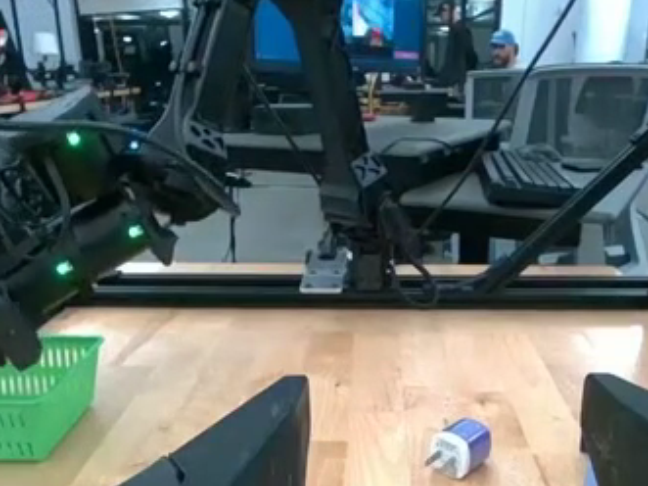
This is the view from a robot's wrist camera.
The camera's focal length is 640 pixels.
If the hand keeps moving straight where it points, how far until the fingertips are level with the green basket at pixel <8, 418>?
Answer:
Around 10.9 inches forward.
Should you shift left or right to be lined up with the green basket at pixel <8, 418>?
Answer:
Hmm, left.
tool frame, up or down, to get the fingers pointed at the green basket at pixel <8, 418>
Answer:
Shift down.
